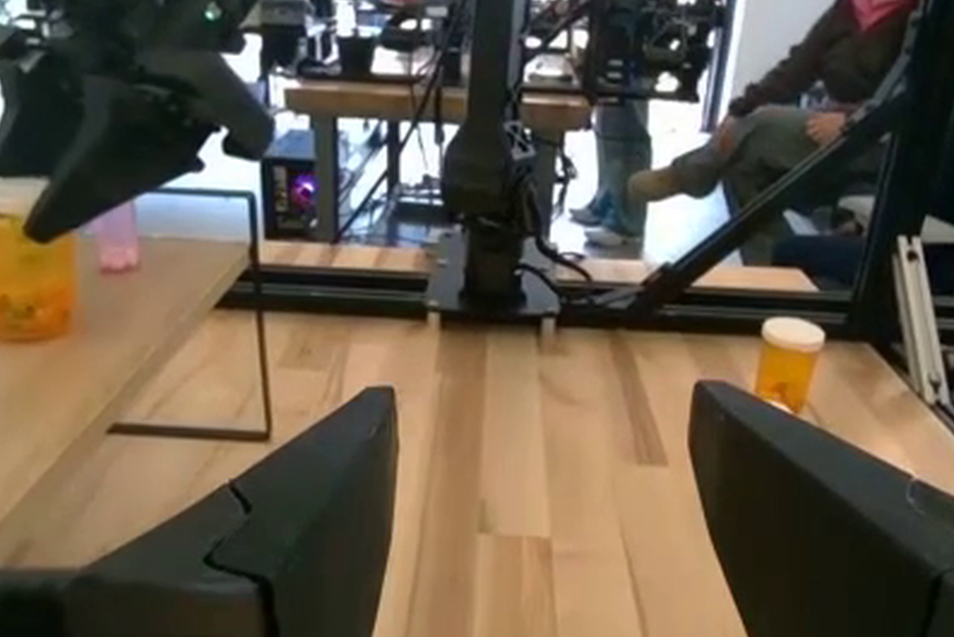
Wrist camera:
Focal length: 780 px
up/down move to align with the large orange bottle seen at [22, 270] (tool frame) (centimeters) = 6.0 down
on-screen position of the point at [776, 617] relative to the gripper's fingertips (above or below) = below
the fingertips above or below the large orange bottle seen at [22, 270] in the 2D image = below
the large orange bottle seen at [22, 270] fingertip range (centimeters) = 32.7
